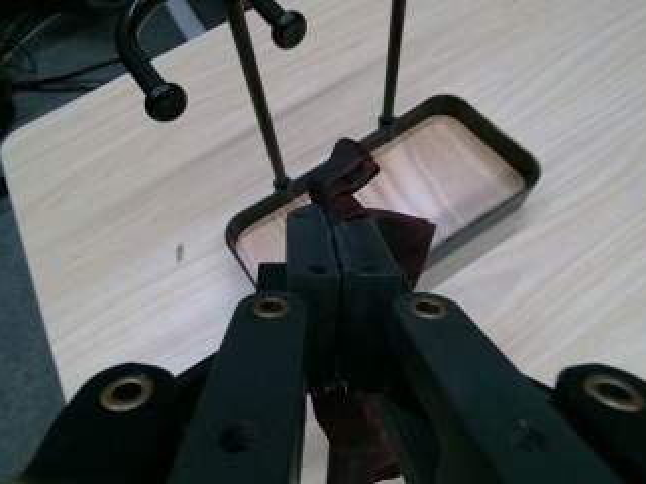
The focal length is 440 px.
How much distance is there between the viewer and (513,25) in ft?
1.29

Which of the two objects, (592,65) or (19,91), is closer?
(592,65)

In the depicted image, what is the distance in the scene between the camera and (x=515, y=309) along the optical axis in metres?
0.28

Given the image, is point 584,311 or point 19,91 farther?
point 19,91

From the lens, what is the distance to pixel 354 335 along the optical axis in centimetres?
8.7

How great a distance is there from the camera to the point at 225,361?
6.3cm

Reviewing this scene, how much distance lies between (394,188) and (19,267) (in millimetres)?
1110

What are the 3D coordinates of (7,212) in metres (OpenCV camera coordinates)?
(-0.867, -0.080, 1.141)

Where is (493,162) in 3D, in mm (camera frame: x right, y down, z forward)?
(121, -57, 321)

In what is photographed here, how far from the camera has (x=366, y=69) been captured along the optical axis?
1.274 feet

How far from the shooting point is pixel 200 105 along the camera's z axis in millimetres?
392

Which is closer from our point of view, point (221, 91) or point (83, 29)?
point (221, 91)

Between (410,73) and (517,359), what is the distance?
24.6 centimetres

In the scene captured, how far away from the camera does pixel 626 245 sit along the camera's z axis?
29.5cm

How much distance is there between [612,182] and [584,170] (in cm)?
1.9

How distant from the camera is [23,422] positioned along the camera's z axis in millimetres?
886

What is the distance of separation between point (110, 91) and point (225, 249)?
0.22 meters
